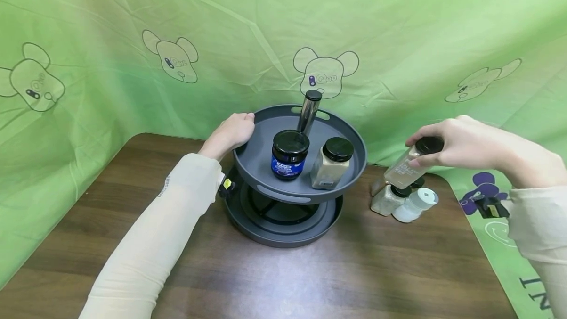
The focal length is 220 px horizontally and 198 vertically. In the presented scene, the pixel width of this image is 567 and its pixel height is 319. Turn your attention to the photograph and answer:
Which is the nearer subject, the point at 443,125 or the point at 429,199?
the point at 443,125

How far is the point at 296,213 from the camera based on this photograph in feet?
1.776

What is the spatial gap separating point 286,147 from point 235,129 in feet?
0.329

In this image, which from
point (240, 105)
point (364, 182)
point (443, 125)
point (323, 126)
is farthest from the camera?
point (364, 182)

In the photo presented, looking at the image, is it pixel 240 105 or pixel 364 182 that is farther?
pixel 364 182

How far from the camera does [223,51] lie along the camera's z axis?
417 millimetres

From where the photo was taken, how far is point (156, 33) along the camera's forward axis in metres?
0.421

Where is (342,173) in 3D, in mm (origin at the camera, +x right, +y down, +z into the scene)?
(92, 24, 344)

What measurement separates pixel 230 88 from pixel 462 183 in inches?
28.27

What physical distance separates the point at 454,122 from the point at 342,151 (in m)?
0.145

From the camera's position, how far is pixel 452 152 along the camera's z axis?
0.281 metres

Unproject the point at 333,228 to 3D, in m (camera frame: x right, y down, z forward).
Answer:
(0.121, 0.190, 0.539)

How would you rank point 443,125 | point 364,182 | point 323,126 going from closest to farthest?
1. point 443,125
2. point 323,126
3. point 364,182

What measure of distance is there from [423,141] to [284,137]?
21.2 centimetres

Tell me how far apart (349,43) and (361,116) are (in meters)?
0.174

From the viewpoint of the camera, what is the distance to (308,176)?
0.401m

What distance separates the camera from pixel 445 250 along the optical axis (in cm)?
53.4

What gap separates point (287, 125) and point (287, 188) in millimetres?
173

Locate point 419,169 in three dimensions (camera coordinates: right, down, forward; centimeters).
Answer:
(21.5, 1.8, 35.0)

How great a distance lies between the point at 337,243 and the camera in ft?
1.704

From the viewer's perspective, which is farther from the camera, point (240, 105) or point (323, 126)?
point (240, 105)

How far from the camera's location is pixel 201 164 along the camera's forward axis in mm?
291

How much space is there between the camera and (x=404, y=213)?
1.827 feet
